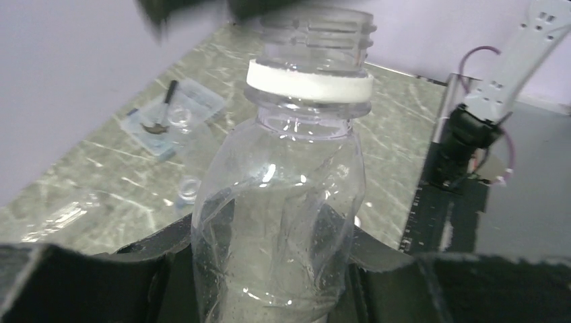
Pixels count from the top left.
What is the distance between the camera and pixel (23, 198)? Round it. 57cm.
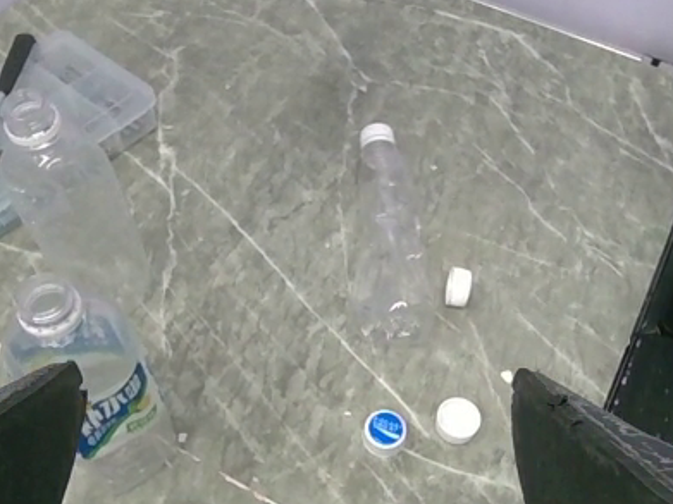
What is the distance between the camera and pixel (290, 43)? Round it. 79cm.
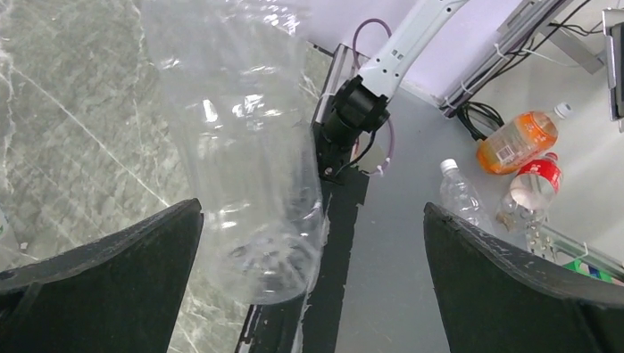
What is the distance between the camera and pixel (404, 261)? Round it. 62cm.
